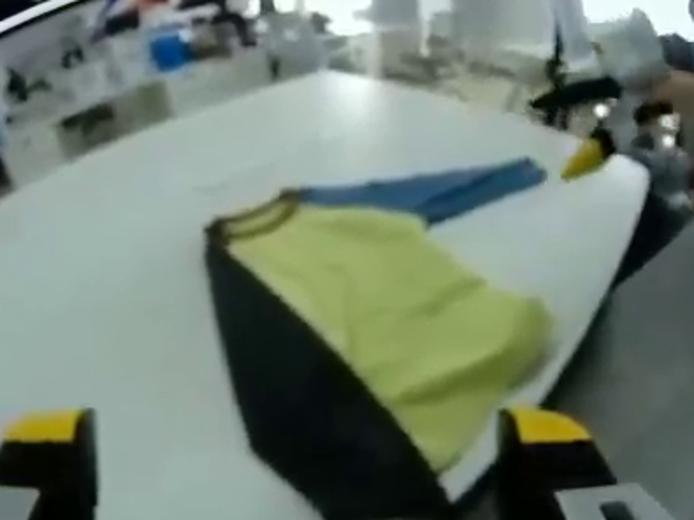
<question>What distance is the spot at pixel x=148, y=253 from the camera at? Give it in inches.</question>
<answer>Somewhere near 19.1 in.</answer>
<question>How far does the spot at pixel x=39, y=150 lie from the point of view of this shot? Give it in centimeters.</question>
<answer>That's 161.3 cm.</answer>
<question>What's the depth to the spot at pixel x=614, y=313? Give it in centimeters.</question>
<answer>Its depth is about 36.5 cm.</answer>
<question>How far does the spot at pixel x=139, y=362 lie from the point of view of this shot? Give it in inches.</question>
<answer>It's roughly 13.4 in from the lens.</answer>
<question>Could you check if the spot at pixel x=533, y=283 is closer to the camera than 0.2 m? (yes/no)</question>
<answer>no</answer>
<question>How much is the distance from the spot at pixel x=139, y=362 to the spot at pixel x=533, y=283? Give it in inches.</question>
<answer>Around 17.8 in.</answer>
